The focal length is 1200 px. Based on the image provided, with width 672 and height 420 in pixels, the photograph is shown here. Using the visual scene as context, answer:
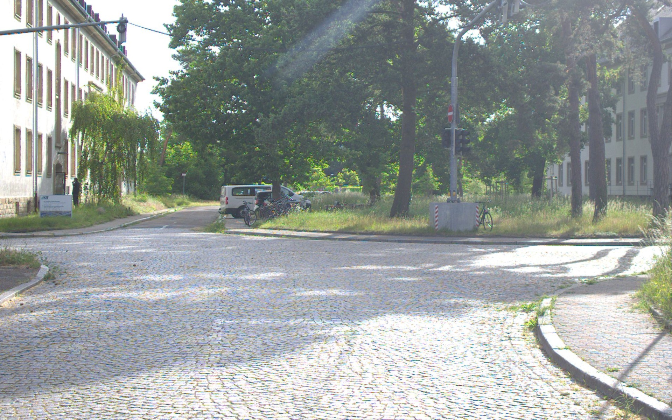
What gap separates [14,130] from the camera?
51.3 meters

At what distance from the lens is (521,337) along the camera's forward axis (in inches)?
525

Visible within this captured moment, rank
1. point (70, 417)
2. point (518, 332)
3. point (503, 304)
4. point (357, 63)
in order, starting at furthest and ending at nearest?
point (357, 63) > point (503, 304) > point (518, 332) > point (70, 417)

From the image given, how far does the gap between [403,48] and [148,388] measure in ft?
116

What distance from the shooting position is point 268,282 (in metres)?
19.1

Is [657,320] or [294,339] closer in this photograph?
[294,339]

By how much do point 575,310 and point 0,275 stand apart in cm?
992

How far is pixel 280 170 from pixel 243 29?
28.3 feet

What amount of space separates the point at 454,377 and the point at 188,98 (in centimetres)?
4871

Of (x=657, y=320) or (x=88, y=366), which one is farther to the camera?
(x=657, y=320)

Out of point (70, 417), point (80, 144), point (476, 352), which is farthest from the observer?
point (80, 144)

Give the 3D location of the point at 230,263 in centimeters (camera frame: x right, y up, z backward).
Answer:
(-208, -115, -2420)

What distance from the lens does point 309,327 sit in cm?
1337

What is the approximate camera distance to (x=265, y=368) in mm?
10136

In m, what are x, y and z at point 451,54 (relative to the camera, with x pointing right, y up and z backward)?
(4.12, 5.27, -42.06)

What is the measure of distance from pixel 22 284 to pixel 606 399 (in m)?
11.7

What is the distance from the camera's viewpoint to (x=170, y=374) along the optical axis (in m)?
9.99

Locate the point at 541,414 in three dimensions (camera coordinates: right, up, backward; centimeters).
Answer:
(149, -149, -859)

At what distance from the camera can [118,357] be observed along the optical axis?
1093 cm

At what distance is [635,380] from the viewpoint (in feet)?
31.5

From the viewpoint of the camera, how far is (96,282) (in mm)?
19328

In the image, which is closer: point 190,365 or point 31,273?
point 190,365

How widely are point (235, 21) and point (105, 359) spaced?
4875 cm
